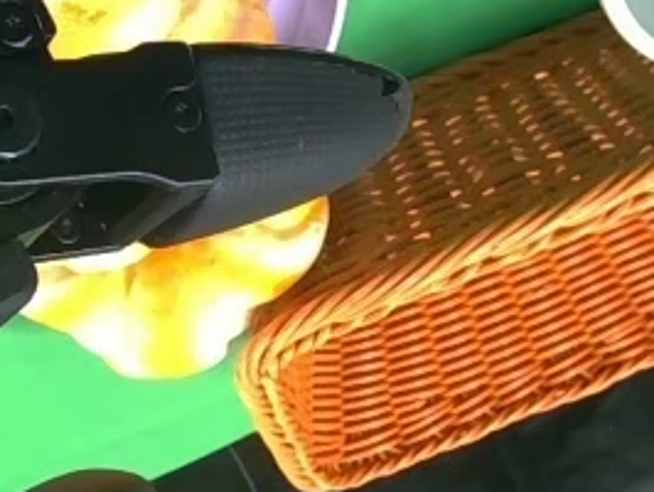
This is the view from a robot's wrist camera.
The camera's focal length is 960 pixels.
Of the point at (133, 350) and the point at (411, 330), the one in front from the camera's view is the point at (133, 350).
The estimated depth of the point at (446, 350) from the camera is 442 millimeters.
The camera sees the point at (488, 178) at a depth of 303 millimeters.
